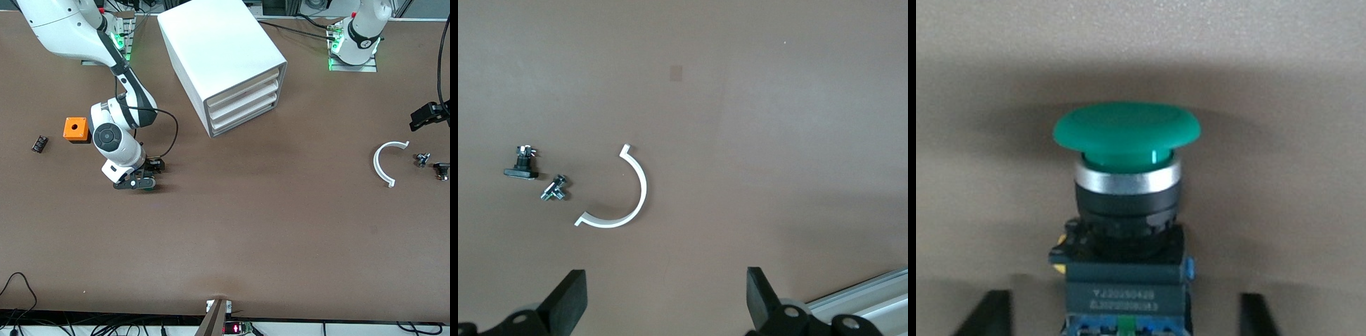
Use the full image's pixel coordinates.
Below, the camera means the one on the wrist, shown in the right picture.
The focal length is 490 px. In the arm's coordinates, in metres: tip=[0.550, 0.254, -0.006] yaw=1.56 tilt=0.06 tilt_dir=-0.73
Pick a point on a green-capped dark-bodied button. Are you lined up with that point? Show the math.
Green-capped dark-bodied button: pixel (1124, 249)
Spot straight below the gripper: (1129, 313)
Error right in the image ≈ 0.002 m
Error up in the image ≈ 0.034 m
Image right, in the arm's axes = (cos(yaw), sin(yaw)) = (cos(1.56), sin(1.56)) = (0.011, 1.000)
Image up, in the arm's axes = (-sin(yaw), cos(yaw)) = (-1.000, 0.011)
Move = error right · image right + error up · image up = 0.002 · (0.011, 1.000) + 0.034 · (-1.000, 0.011) = (-0.034, 0.002) m
Goal = tip + move = (0.550, 0.254) + (-0.034, 0.002) = (0.516, 0.256) m
Length of the move = √((-0.034)² + 0.002²) = 0.034 m
Lined up (within 0.02 m)? 0.034 ≥ 0.02, so no
